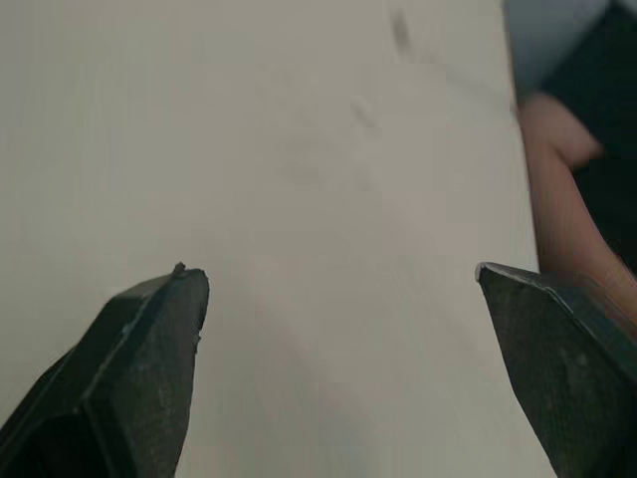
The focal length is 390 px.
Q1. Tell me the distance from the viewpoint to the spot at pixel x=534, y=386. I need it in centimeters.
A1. 7.6 centimeters

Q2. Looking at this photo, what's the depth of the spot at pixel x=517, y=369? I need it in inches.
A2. 3.3 inches

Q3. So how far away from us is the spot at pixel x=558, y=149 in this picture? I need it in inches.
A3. 19.4 inches

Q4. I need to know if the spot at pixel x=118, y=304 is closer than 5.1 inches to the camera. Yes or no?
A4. yes

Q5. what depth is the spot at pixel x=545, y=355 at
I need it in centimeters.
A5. 7.2 centimeters

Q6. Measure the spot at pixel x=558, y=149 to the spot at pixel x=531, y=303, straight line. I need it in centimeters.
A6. 50.6 centimeters

